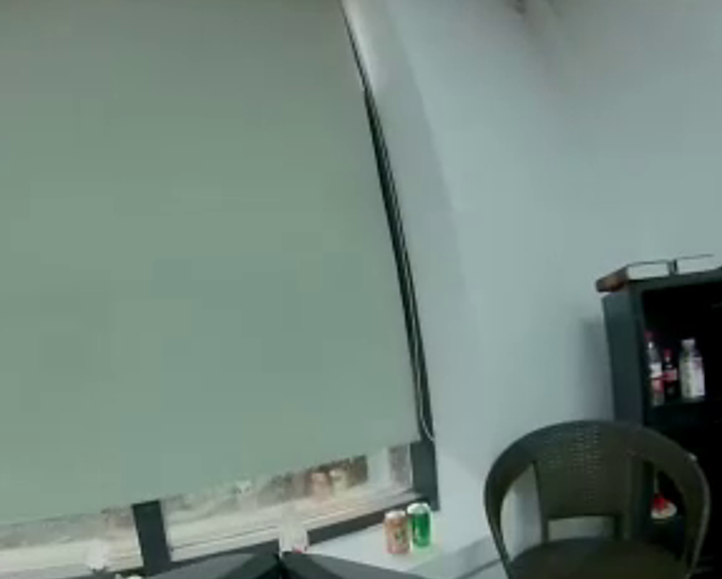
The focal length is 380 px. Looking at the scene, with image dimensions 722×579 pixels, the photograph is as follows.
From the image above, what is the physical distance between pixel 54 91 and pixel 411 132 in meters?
1.107

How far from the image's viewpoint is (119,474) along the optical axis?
73.1cm

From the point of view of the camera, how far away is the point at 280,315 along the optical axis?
1.050 metres

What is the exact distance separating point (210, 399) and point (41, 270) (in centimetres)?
56.1

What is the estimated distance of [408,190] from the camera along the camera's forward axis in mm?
1278

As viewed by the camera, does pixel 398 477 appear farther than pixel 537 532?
Yes

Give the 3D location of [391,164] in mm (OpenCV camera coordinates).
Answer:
(110, -433, 1346)

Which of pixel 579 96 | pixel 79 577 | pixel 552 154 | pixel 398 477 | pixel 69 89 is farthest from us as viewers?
pixel 579 96

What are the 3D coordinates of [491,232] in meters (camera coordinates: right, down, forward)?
(0.399, -0.178, 1.184)

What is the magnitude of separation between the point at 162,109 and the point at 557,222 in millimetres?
1375

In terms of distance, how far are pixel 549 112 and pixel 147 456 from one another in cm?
197.7

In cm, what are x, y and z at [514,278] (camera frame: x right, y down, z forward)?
(47.5, -4.4, 118.9)

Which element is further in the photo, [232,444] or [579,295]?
[579,295]

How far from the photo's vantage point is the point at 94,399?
0.753 meters

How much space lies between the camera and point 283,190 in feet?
3.773

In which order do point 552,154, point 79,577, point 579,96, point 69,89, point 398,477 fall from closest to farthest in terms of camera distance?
point 79,577
point 69,89
point 398,477
point 552,154
point 579,96

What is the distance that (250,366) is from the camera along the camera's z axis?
972 mm

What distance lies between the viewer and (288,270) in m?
1.093

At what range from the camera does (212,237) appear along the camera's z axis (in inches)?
39.69

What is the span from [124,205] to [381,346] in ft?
2.807

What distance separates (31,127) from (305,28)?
103.4cm

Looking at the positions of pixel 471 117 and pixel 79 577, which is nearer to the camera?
pixel 79 577

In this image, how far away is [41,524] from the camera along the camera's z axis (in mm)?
691
